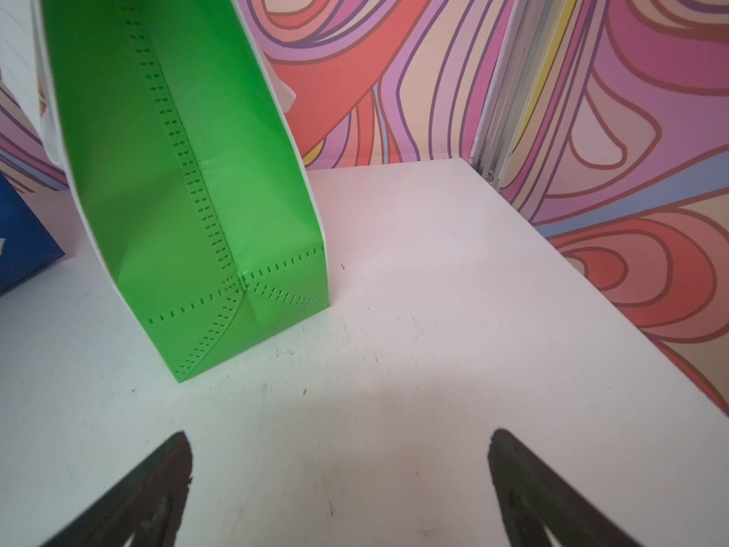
Of the surface at (696, 81) and the surface at (550, 195), the camera is closer to the surface at (696, 81).
The surface at (7, 480) sits 14.7 cm from the camera.
Of the surface at (402, 352) and the surface at (643, 287), the one nearer the lens is the surface at (402, 352).
The nearer to the camera, of the surface at (615, 318) and the surface at (561, 441), is the surface at (561, 441).
Measured point to point, the surface at (7, 480) and the surface at (615, 318) are 40.2 cm apart.
The straight-line distance between the surface at (561, 441) and the surface at (696, 81) is 25.5 cm.
